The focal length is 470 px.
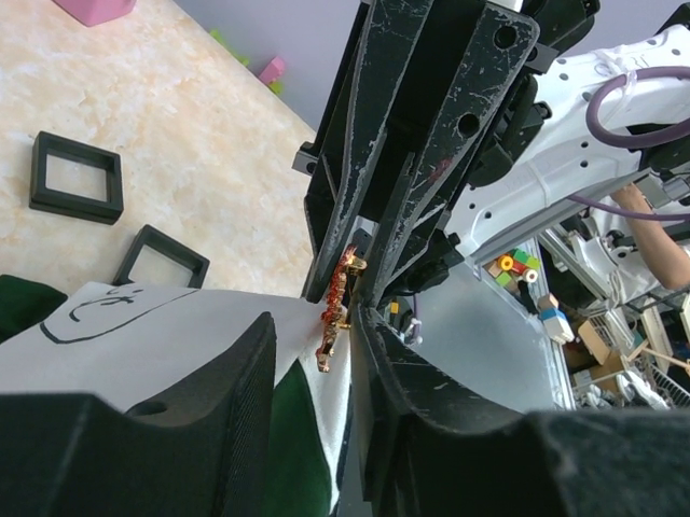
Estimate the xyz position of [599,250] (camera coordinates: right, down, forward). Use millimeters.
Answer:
(770, -25, 1448)

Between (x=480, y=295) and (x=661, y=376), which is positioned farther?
(x=661, y=376)

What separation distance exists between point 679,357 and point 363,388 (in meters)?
3.962

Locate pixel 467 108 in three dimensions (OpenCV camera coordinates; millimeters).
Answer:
(44, -54, 171)

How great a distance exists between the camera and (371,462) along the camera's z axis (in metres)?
0.101

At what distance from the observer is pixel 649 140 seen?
39.9 centimetres

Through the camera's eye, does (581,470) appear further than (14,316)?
No

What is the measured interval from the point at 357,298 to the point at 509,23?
0.112 m

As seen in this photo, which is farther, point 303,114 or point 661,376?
point 661,376

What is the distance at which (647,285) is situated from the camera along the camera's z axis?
1.502 m

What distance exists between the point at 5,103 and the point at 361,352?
435 millimetres

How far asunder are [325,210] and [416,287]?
1.153ft

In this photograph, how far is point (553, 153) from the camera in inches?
18.37

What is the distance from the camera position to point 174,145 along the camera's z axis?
51.3 centimetres

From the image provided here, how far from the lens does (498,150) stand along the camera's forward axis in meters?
0.308

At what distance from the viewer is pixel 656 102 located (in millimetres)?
370

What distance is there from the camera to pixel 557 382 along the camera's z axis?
0.924 metres

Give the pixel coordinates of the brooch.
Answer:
(335,307)
